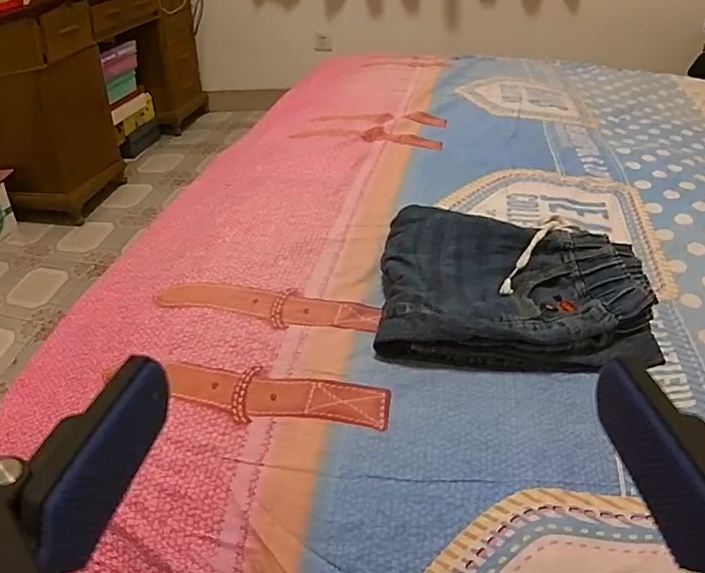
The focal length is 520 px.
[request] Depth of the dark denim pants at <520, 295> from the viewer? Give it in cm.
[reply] 55.2
